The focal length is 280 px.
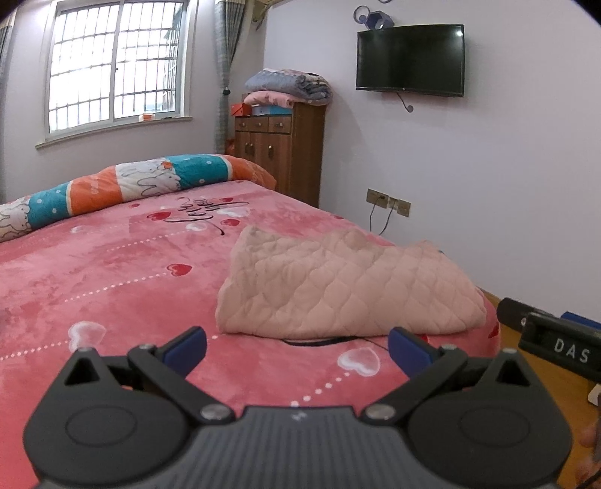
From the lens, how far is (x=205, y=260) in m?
0.564

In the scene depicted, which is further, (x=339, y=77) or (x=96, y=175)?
(x=339, y=77)

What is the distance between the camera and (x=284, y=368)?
1.080 feet

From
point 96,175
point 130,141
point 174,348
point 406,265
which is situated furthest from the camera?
point 130,141

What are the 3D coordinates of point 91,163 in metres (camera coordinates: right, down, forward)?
(-1.724, -0.810, 1.707)

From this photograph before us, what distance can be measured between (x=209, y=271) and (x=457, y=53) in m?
1.407

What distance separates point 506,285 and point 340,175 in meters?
1.298

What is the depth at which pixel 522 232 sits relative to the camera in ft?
3.468

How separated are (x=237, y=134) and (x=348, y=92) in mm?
1040

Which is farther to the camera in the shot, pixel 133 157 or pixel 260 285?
pixel 133 157

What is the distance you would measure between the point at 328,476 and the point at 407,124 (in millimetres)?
1662

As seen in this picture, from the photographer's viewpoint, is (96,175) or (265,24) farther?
(265,24)

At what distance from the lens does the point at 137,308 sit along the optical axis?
0.409 m

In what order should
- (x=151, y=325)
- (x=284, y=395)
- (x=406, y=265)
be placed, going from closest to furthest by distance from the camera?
(x=284, y=395), (x=151, y=325), (x=406, y=265)

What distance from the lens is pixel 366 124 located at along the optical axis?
156.6 centimetres

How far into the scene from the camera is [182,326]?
381 millimetres

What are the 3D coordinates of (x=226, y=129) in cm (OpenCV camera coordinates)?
(-67.0, -119.7, 226.6)

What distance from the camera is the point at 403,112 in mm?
1340

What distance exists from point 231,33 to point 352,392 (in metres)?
2.721

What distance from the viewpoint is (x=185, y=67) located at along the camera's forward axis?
72.32 inches

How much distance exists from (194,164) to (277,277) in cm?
92.0

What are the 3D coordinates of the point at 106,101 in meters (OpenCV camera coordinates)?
(-1.686, -1.391, 1.671)

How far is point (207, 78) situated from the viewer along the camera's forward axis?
2001 millimetres
